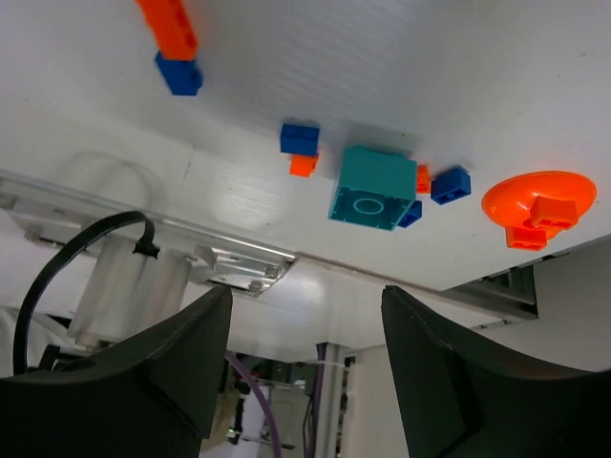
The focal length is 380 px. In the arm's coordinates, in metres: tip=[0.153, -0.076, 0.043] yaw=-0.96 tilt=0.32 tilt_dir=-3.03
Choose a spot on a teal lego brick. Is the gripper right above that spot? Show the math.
Teal lego brick: at (376, 186)
Where the gripper would land: (326, 161)
Gap right in the image ≈ 0.023 m
Gap up in the image ≈ 0.017 m (measured in the arm's xy plane; from this camera angle, the point appears below the landing spot)
Image right, in the arm's axes = (cos(yaw), sin(yaw)) = (cos(-0.96), sin(-0.96)) = (0.574, -0.819)
Image up, in the arm's axes = (-sin(yaw), cos(yaw)) = (0.819, 0.574)
Move = gap right · image right + gap up · image up = 0.023 · (0.574, -0.819) + 0.017 · (0.819, 0.574) = (0.027, -0.009) m
New position = tip + move = (0.153, -0.076) + (0.027, -0.009) = (0.180, -0.085) m
Length of the move = √(0.027² + (-0.009)²) = 0.028 m
Lined up (within 0.02 m)? 0.028 ≥ 0.02, so no
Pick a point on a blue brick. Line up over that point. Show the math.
Blue brick: at (183, 76)
Where the gripper would land: (326, 161)
Gap right in the image ≈ -0.050 m
Gap up in the image ≈ 0.049 m
Image right, in the arm's axes = (cos(yaw), sin(yaw)) = (cos(-0.96), sin(-0.96)) = (0.574, -0.819)
Image up, in the arm's axes = (-sin(yaw), cos(yaw)) = (0.819, 0.574)
Move = gap right · image right + gap up · image up = -0.050 · (0.574, -0.819) + 0.049 · (0.819, 0.574) = (0.011, 0.069) m
New position = tip + move = (0.153, -0.076) + (0.011, 0.069) = (0.164, -0.007) m
Length of the move = √(0.011² + 0.069²) = 0.070 m
Lined up before moving (within 0.02 m)? 0.070 ≥ 0.02, so no
